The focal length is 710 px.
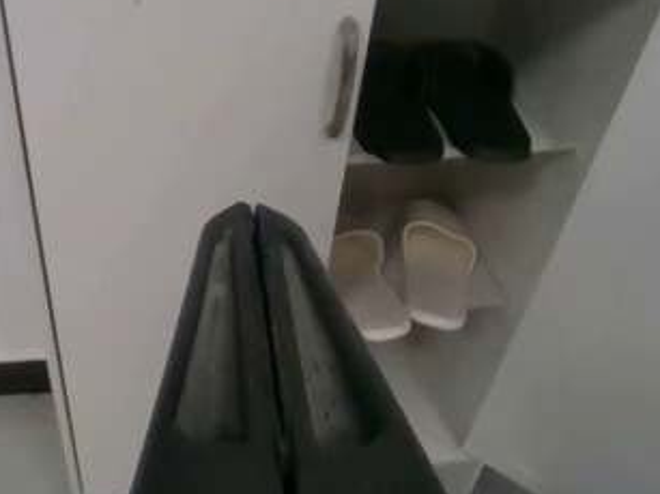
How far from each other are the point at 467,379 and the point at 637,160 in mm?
348

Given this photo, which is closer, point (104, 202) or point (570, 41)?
point (104, 202)

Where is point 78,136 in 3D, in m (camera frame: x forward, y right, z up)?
(0.483, -0.181, 0.080)

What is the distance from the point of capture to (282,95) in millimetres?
516

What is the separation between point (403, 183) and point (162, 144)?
18.15 inches

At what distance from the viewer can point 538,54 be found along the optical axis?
2.436ft

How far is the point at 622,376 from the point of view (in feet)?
2.471

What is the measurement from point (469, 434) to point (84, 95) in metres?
0.636

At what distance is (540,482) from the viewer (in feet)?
2.853

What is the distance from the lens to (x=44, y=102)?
460 mm

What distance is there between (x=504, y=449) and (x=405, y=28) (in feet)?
1.654

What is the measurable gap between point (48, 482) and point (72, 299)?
0.439m

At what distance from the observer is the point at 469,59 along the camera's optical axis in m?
0.736

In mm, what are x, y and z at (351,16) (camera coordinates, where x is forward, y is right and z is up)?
(494, 13, 158)

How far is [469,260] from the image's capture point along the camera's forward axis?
82.7 cm

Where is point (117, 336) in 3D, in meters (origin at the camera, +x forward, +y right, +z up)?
(0.625, -0.196, -0.083)

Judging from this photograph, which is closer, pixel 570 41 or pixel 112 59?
pixel 112 59

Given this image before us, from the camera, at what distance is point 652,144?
64.0 centimetres

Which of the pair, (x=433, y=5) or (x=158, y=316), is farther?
(x=433, y=5)

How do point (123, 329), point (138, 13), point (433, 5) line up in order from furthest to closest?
point (433, 5) → point (123, 329) → point (138, 13)

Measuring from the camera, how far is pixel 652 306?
70.2 cm

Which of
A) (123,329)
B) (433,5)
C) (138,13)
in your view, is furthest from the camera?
(433,5)

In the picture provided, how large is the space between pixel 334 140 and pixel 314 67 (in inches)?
2.57
